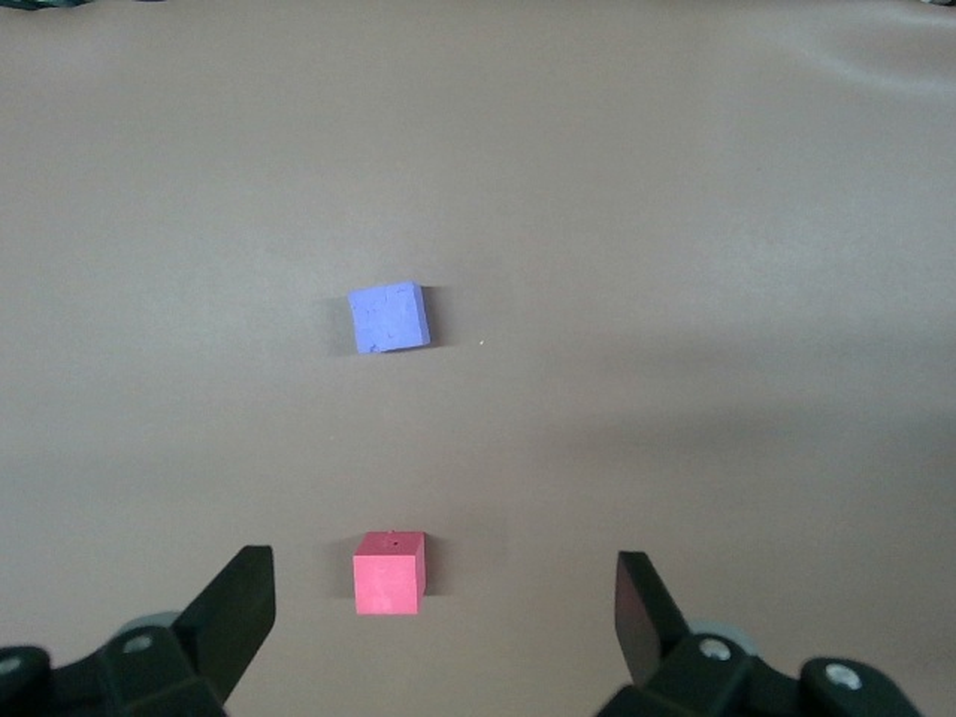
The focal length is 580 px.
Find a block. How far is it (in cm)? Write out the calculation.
Position in the image: (390, 559)
Edge pixels: (389, 532), (389, 614)
Apparent span = 614 - 532 = 82 px
Physical span ≈ 7.8 cm
Distance from the camera = focal length × physical span / apparent span = 580 × 7.8 / 82 = 55.2 cm
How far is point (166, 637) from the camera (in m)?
0.106
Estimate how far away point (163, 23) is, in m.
0.568
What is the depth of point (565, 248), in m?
0.576
